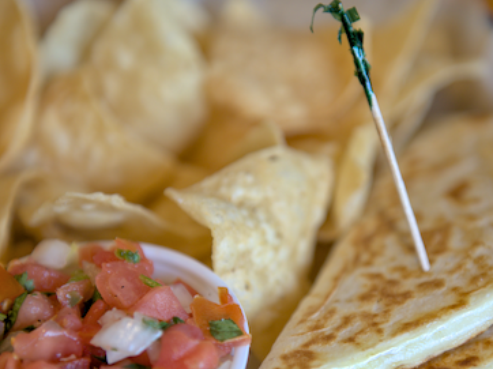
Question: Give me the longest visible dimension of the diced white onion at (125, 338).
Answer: 1.4 cm

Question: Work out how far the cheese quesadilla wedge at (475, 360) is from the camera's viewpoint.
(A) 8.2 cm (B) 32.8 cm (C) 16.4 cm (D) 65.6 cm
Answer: (C)

